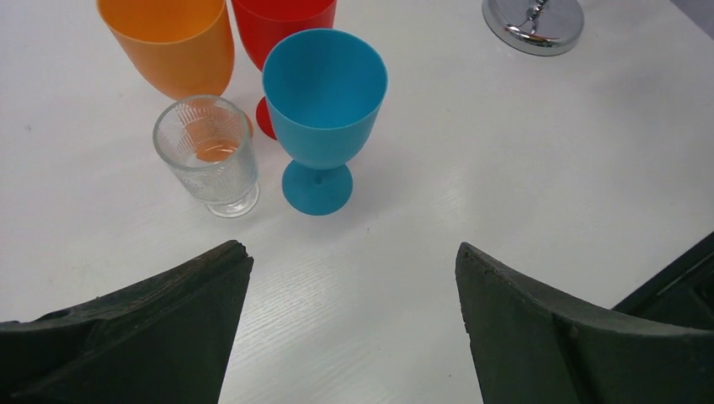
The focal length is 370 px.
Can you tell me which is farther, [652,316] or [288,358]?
[652,316]

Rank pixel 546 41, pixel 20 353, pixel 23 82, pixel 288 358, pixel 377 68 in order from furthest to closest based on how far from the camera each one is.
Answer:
pixel 546 41 → pixel 23 82 → pixel 288 358 → pixel 377 68 → pixel 20 353

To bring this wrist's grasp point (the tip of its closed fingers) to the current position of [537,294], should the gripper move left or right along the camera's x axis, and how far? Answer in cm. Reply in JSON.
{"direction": "right", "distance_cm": 4.8}

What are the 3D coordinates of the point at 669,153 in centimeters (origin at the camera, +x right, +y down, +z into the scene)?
(40.1, -6.9, 47.1)

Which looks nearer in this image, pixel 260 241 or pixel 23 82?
pixel 260 241

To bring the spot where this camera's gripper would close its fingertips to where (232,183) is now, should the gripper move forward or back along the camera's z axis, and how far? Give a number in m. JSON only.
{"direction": "forward", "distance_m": 0.146}

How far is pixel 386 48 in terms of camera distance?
47.7 centimetres

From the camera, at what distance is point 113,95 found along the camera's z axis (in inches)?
15.73

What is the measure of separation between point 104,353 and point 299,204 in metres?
0.310

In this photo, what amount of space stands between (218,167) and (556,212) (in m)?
0.363

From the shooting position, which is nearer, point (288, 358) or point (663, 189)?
point (288, 358)

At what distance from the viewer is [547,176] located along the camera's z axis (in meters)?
0.433

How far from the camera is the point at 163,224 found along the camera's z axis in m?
0.354

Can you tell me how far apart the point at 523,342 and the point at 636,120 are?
541 millimetres

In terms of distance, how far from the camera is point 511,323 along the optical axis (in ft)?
0.297

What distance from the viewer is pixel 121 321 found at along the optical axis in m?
0.073

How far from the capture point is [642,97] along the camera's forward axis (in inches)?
19.83

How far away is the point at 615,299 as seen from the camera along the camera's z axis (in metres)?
0.384

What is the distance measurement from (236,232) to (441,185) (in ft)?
0.736

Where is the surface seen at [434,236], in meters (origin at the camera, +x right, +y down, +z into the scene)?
(0.077, 0.031, 0.385)

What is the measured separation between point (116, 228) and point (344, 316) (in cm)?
23.3

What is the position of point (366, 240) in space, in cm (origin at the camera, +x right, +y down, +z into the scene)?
(0.5, 3.5, 37.4)

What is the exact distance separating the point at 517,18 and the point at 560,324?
557 mm

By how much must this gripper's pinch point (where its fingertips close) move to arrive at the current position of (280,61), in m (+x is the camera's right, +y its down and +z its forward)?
(-0.052, -0.118, 0.104)

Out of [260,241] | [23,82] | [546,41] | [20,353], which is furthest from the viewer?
[546,41]

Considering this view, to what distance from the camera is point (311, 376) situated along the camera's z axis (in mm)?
319

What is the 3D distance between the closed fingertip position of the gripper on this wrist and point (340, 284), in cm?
21.3
